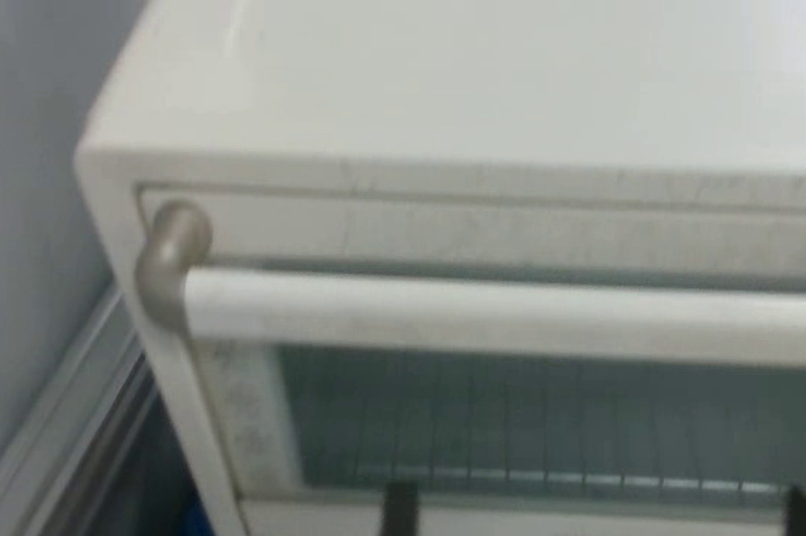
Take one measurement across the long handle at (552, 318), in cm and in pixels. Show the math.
Real size: about 2.4 cm
Opposite edges: (551, 354), (554, 287)
Size in the image = sqrt((554 - 551)^2 + (354 - 287)^2) = 67 px
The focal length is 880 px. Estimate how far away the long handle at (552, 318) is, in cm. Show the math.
Depth = focal length * real size / size in the image = 880 * 2.4 / 67 = 31.5 cm
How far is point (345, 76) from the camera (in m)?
0.333
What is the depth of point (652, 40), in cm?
34.7
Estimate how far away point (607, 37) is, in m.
0.348
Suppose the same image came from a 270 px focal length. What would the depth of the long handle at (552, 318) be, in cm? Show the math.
Depth = focal length * real size / size in the image = 270 * 2.4 / 67 = 9.7 cm
